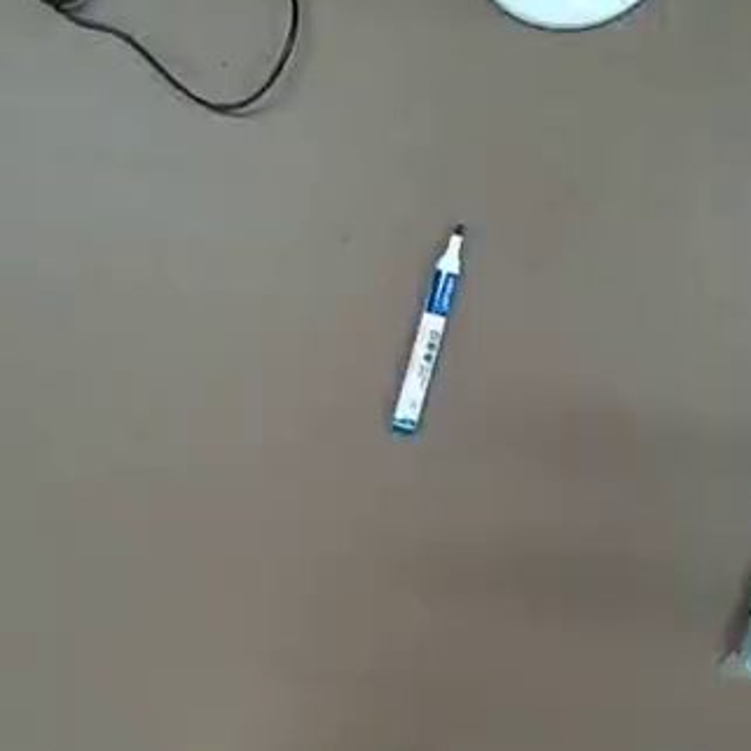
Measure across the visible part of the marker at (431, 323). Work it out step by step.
Actual size ≈ 13.5 cm
Edges: (402, 433), (458, 227)
Apparent size = √((458 − 402)² + (433 − 227)²) = 213 px
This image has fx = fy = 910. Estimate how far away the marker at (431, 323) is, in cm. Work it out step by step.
Depth = focal length × actual size / apparent size = 910 × 13.5 / 213 = 57.7 cm
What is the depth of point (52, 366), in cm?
58.7
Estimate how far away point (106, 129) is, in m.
0.557
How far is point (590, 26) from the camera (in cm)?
55.4
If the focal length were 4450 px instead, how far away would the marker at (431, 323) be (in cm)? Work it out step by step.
Depth = focal length × actual size / apparent size = 4450 × 13.5 / 213 = 282.0 cm
